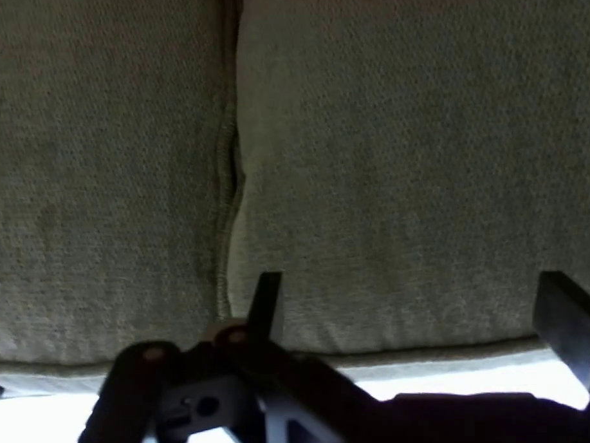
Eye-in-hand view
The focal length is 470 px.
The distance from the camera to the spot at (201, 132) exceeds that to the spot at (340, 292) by 6.1 cm.
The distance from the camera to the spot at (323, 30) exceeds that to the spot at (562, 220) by 6.4 cm.
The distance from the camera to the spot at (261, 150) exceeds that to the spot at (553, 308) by 15.4 cm.
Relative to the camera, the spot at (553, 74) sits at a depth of 22.6 cm.
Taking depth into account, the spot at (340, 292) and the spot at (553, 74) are 15.5 cm apart.
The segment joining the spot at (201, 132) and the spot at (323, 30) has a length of 10.4 cm.
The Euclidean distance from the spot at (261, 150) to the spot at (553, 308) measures 19.8 cm.
